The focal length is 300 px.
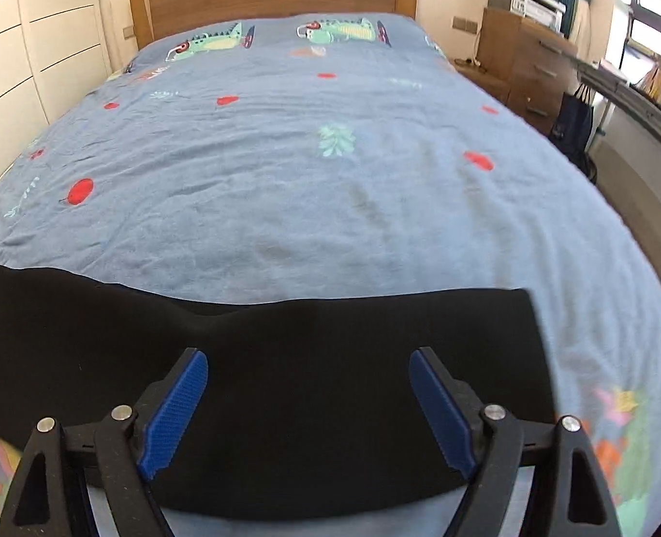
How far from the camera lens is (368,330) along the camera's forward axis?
164 mm

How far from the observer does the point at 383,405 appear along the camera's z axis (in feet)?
0.463

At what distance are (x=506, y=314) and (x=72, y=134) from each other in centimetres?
81.3

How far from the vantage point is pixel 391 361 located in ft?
0.505

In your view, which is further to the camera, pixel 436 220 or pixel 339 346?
pixel 436 220

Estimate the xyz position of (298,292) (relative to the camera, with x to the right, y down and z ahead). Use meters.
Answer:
(-0.022, 0.017, 0.202)

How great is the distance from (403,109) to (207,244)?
40.6 cm

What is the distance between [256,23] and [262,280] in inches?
53.03

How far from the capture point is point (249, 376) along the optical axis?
15.0cm

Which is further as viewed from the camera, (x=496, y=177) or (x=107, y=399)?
(x=496, y=177)

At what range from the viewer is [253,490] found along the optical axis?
0.377 ft

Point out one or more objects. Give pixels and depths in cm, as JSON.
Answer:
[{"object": "bed", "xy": [317, 187], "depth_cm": 28.1}]

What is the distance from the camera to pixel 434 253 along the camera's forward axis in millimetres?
234

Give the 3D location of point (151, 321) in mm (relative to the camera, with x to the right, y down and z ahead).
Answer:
(-114, 34, 163)

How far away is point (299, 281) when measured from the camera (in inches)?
8.23

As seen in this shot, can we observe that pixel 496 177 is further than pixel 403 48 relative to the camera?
No

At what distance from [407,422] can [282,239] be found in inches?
6.38

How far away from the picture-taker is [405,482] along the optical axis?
0.120m
